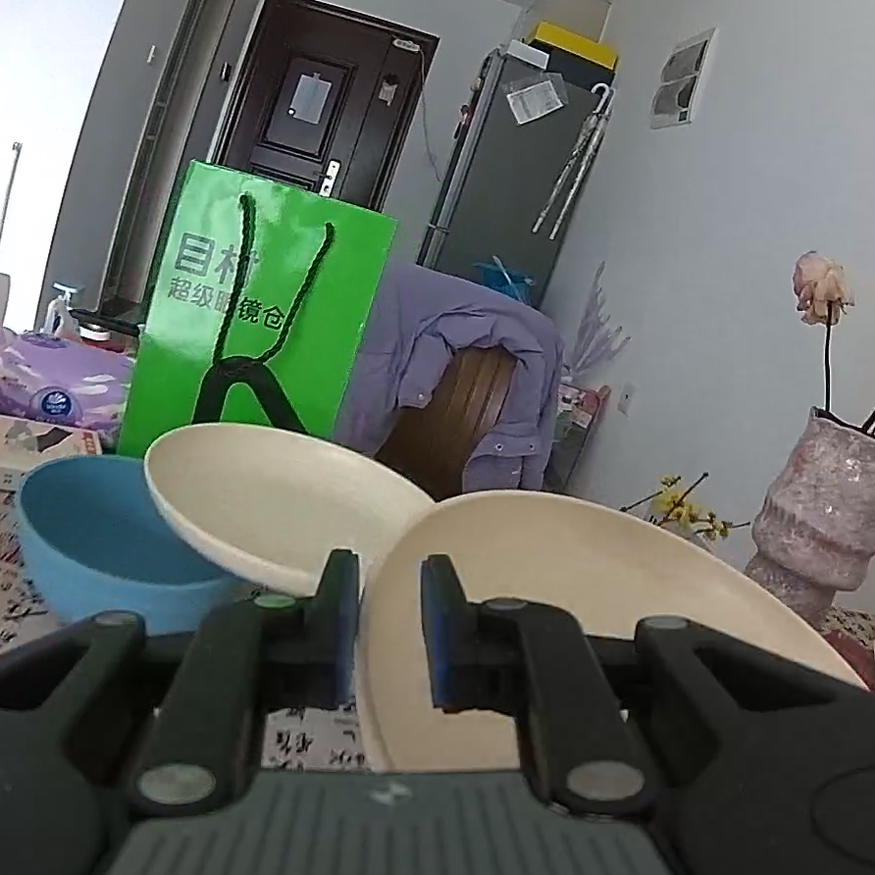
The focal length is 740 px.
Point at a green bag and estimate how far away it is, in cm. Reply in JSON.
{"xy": [268, 274], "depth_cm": 54.6}
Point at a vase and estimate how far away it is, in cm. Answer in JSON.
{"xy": [819, 526], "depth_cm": 58.3}
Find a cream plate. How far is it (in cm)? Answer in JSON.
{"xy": [595, 561], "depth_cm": 23.5}
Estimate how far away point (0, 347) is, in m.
0.585
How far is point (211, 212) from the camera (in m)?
0.533
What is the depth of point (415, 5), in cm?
432.1
